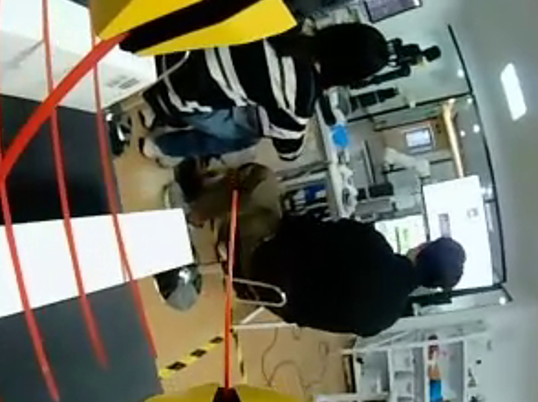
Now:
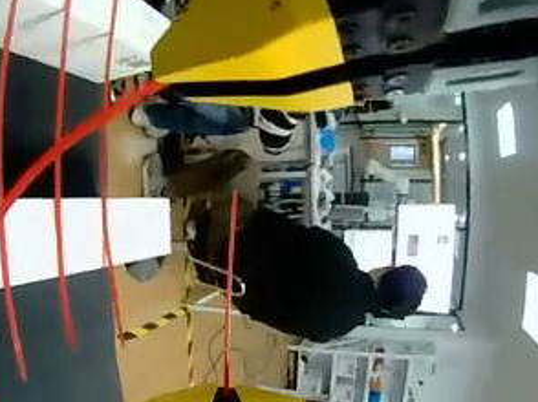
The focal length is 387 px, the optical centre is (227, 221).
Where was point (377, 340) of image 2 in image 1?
[429, 328]
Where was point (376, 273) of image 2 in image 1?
[412, 253]
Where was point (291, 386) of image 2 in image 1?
[351, 389]
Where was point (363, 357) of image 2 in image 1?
[417, 347]
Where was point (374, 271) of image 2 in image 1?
[410, 252]
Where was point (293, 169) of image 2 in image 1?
[312, 172]
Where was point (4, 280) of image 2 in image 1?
[23, 303]
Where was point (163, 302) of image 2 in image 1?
[208, 327]
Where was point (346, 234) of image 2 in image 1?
[377, 225]
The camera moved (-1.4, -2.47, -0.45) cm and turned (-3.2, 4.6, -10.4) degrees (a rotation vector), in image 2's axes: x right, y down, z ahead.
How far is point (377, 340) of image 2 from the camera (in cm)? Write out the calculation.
Same point in image 1: (429, 328)
Lens distortion: too large to triangulate
Estimated depth: about 443.2 cm
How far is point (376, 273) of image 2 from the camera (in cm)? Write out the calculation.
Same point in image 1: (412, 253)
Lens distortion: too large to triangulate
Estimated depth: about 142.4 cm
